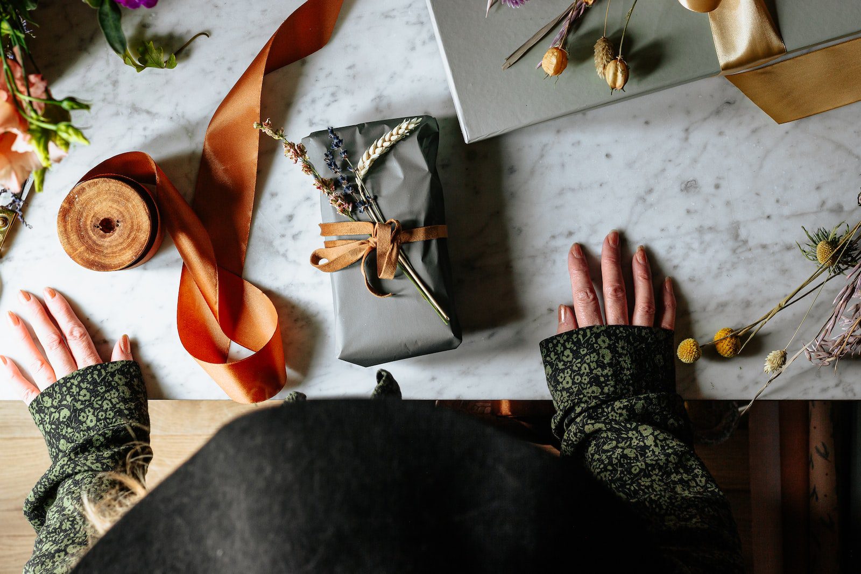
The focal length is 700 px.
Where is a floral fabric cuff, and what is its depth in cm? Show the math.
Pixel: (606, 367)
Opposite edges: (548, 380), (671, 351)
Apparent size = √((671 - 548)² + (380 - 351)²) = 126 px
True size ≈ 9.4 cm
Depth = focal length × true size / apparent size = 700 × 9.4 / 126 = 52.2 cm
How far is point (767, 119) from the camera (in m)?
0.53
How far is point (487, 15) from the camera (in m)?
0.45
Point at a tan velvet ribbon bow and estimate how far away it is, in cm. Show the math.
Pixel: (368, 245)
Opposite edges: (311, 255), (447, 235)
Apparent size = √((447 - 311)² + (255 - 235)²) = 137 px
True size ≈ 9.9 cm
Depth = focal length × true size / apparent size = 700 × 9.9 / 137 = 50.6 cm
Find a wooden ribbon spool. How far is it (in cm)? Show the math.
Pixel: (110, 224)
Opposite edges: (57, 219), (161, 228)
Apparent size = √((161 - 57)² + (228 - 219)²) = 104 px
True size ≈ 8.1 cm
Depth = focal length × true size / apparent size = 700 × 8.1 / 104 = 54.5 cm
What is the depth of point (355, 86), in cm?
56.5
